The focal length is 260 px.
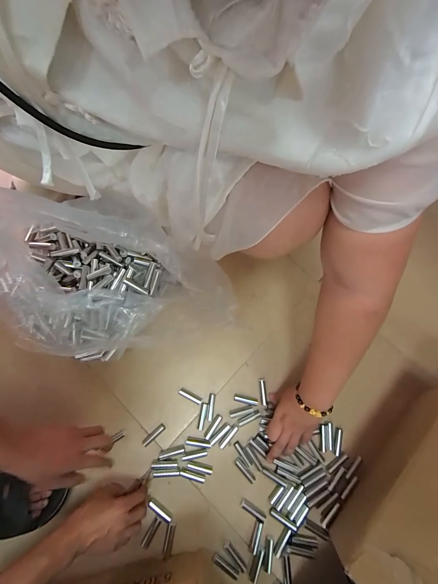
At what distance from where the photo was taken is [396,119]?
0.164 meters

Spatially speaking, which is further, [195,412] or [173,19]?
[195,412]

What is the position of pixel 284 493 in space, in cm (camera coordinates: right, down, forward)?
(12.5, 38.3, 50.3)

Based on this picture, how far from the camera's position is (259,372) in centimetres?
56.8

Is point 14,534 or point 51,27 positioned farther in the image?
point 14,534

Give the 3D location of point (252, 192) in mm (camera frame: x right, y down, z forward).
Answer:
(32, -94, 252)

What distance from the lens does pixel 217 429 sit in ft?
1.746

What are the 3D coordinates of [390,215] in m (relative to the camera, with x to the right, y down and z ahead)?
(0.156, -0.069, 0.241)

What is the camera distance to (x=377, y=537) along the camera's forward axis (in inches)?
14.08

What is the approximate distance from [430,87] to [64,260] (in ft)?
1.776

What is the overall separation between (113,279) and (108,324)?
86 millimetres

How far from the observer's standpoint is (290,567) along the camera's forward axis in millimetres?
473

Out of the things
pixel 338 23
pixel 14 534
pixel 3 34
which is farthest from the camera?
pixel 14 534

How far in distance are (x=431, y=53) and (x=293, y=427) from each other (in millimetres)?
505

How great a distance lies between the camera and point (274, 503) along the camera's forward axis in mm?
498

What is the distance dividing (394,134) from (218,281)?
0.850ft

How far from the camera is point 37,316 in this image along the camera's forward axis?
0.508 metres

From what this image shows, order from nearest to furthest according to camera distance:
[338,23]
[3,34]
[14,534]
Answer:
1. [338,23]
2. [3,34]
3. [14,534]

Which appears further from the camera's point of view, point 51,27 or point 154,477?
point 154,477

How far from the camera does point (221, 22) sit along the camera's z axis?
0.134 meters

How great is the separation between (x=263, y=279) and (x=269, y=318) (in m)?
0.090

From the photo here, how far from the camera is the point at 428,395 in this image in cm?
48.9

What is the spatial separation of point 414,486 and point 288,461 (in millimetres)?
211
